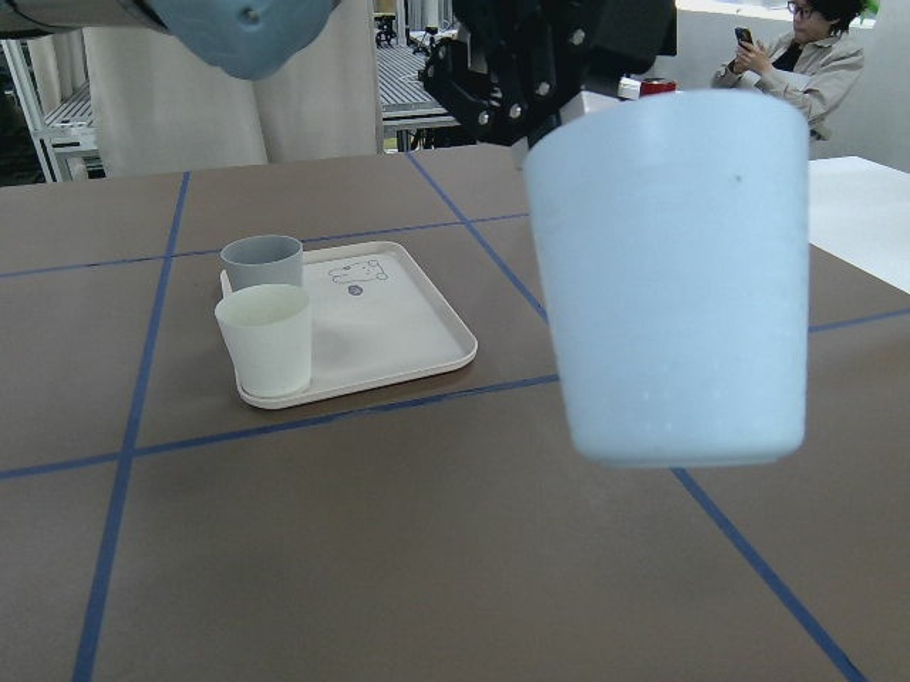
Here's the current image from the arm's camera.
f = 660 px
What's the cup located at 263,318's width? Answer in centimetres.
6.9 centimeters
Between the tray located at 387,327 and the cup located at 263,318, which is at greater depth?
the tray
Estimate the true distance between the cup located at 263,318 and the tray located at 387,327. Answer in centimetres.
14.2 centimeters
